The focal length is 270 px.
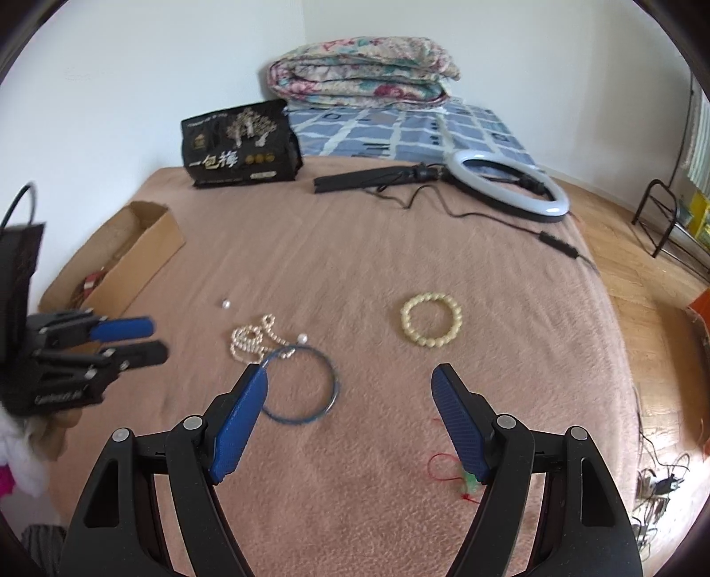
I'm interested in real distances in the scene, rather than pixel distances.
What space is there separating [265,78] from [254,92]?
0.12 meters

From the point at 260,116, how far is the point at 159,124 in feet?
1.46

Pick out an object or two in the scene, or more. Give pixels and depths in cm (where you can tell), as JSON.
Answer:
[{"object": "thin dark bangle", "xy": [335, 381]}, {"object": "cardboard box", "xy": [146, 248], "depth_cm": 28.6}, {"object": "single pearl", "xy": [226, 304], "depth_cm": 27.0}, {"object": "cream bead bracelet", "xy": [457, 319]}, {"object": "folded quilt", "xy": [364, 66], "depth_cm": 76.4}, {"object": "ring light", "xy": [510, 186]}]

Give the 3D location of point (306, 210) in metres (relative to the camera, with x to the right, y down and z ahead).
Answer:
(-0.061, -0.123, 0.382)

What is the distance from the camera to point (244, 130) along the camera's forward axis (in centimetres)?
39.2

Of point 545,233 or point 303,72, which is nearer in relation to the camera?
point 545,233

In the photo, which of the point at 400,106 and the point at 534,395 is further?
the point at 400,106

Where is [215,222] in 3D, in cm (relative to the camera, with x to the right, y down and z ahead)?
(-21.1, -11.5, 38.5)

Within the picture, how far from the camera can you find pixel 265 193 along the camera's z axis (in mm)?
428

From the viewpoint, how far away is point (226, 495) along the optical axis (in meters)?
0.15

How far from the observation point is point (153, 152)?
1.761ft

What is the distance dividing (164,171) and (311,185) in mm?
471

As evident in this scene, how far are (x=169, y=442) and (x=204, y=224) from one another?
0.40 m

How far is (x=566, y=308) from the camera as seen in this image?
24.3cm

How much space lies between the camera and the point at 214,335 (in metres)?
0.25

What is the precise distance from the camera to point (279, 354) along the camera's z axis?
23.3 centimetres

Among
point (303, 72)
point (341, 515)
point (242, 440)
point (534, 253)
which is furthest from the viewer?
point (303, 72)

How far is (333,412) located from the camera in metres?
0.20
